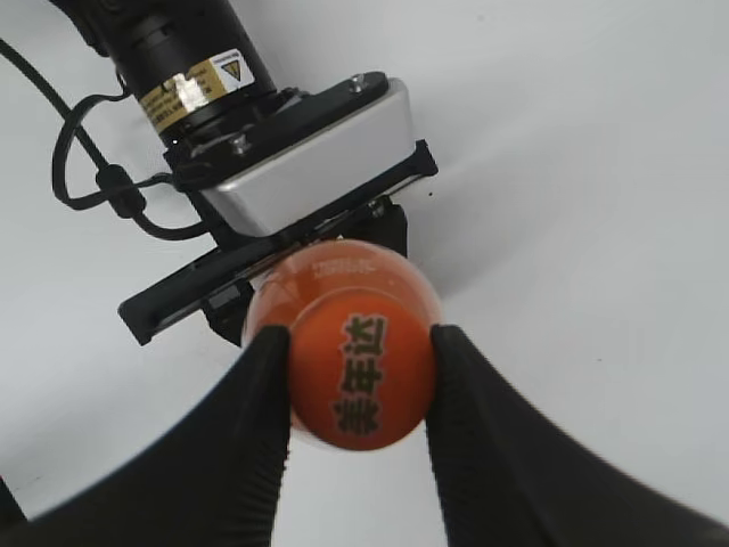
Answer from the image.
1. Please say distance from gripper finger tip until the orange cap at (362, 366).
0.7 inches
